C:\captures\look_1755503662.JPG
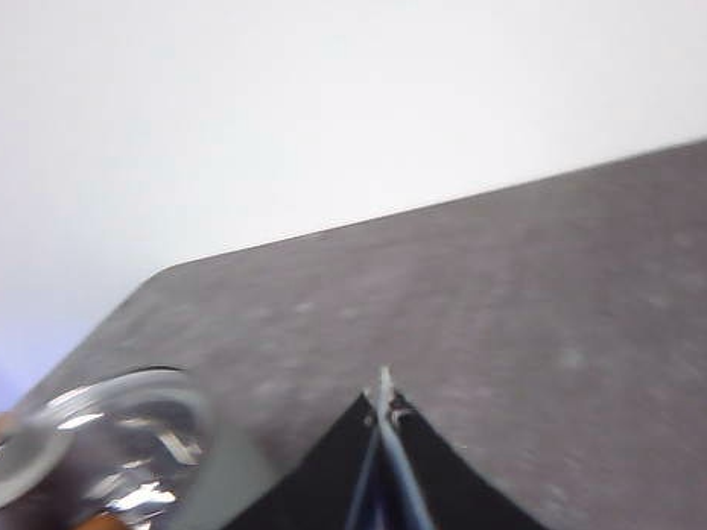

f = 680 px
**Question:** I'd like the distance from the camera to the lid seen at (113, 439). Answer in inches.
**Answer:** 20.8 inches

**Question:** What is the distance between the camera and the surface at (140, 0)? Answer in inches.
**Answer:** 35.4 inches

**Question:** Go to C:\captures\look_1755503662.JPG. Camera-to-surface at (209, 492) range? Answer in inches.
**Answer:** 15.7 inches

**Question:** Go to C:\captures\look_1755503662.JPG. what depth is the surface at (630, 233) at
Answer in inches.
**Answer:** 24.8 inches

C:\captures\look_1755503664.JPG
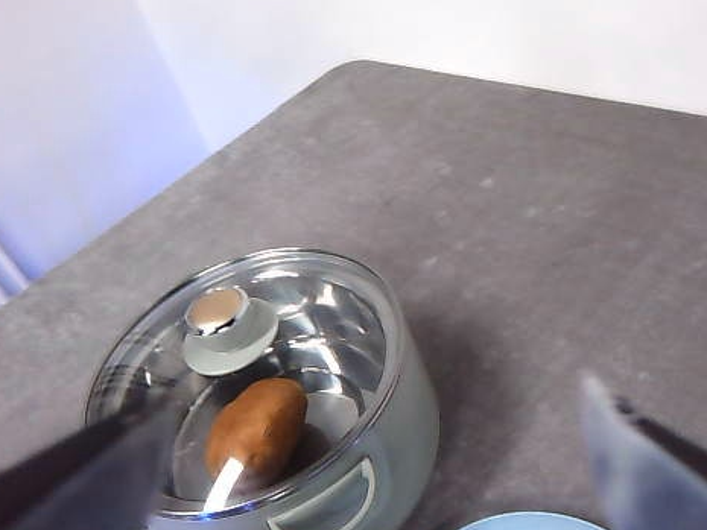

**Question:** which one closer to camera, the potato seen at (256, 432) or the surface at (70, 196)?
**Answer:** the potato seen at (256, 432)

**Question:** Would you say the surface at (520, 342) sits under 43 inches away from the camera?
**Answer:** yes

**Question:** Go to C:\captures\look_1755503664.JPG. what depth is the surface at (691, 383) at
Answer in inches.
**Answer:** 20.9 inches

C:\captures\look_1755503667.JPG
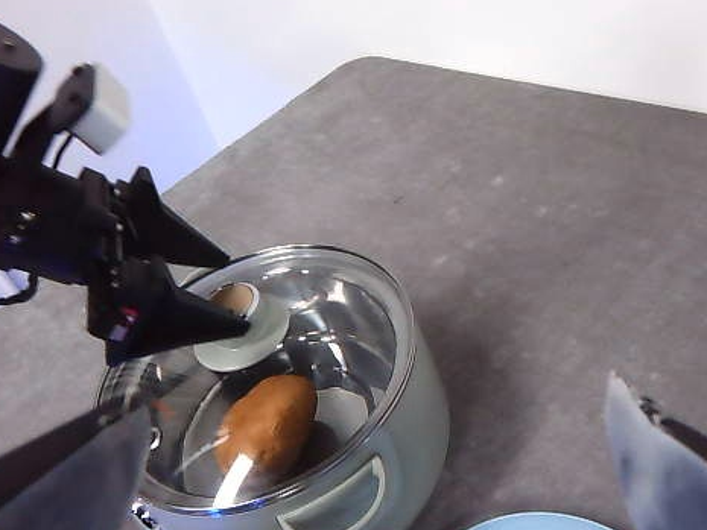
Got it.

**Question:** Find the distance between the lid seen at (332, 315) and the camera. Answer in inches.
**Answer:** 22.8 inches

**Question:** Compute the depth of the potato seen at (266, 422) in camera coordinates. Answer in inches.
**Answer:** 19.5 inches

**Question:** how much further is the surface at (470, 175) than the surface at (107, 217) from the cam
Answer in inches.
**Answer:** 16.1 inches

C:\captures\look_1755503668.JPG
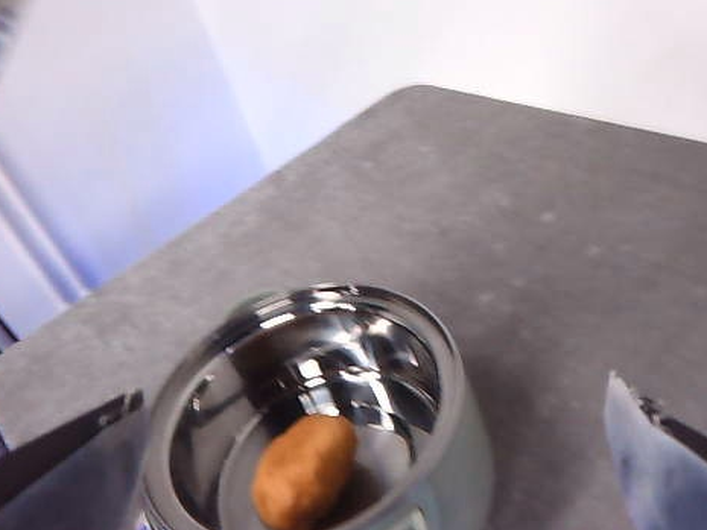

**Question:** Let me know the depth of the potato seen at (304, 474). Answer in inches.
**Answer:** 18.8 inches

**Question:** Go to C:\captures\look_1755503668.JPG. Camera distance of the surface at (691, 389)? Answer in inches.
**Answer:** 21.6 inches

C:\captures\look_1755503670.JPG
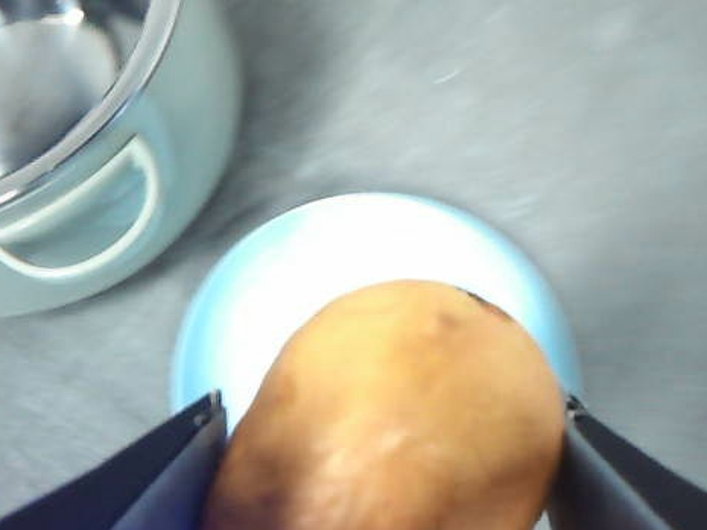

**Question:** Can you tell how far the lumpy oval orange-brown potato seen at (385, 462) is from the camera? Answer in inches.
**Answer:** 3.5 inches

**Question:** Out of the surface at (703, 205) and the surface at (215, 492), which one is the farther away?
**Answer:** the surface at (703, 205)

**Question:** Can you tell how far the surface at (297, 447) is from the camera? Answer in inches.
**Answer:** 3.8 inches

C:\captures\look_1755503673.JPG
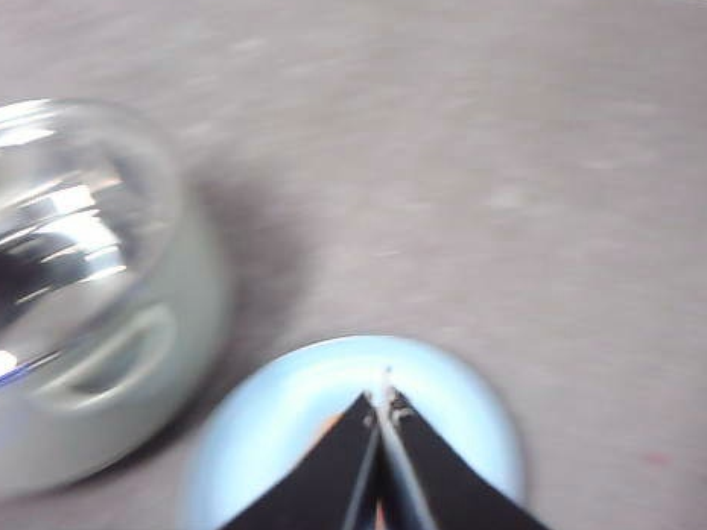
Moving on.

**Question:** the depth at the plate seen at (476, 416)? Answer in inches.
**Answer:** 17.3 inches

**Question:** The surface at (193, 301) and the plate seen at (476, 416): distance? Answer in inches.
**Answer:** 7.8 inches

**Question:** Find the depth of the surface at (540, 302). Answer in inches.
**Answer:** 19.7 inches

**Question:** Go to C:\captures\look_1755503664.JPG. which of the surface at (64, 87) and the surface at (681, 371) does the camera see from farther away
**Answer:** the surface at (64, 87)

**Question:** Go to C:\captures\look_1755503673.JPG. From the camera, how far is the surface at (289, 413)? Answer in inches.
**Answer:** 18.5 inches

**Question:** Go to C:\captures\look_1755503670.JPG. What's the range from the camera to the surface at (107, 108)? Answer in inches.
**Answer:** 10.7 inches

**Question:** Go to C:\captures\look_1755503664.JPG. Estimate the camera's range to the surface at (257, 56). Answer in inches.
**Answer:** 52.3 inches

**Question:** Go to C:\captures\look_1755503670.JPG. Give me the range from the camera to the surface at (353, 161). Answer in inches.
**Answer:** 15.9 inches

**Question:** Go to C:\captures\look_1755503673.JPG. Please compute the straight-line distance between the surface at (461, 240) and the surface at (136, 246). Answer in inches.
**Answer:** 10.0 inches

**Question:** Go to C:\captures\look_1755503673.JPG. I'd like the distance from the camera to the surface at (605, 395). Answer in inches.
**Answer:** 17.7 inches

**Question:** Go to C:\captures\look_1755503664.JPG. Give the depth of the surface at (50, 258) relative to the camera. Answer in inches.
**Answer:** 62.7 inches

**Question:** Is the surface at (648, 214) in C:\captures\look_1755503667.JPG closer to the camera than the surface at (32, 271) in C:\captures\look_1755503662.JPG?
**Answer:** yes

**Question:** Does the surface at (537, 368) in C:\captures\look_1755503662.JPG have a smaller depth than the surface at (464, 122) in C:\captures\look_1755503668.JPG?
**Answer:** yes

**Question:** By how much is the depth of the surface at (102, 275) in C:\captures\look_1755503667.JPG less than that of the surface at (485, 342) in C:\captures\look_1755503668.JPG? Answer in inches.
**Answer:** 9.8 inches

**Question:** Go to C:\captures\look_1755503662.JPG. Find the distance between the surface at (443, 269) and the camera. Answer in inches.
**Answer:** 28.8 inches

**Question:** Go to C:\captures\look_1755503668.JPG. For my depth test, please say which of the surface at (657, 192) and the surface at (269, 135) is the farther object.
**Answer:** the surface at (269, 135)

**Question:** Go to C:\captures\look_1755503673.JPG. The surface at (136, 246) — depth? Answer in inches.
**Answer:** 21.2 inches

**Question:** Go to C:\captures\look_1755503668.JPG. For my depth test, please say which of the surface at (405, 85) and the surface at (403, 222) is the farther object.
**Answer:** the surface at (405, 85)

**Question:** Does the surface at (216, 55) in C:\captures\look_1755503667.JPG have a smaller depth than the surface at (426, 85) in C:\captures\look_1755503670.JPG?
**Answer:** no

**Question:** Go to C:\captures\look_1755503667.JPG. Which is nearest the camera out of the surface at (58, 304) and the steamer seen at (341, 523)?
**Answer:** the steamer seen at (341, 523)

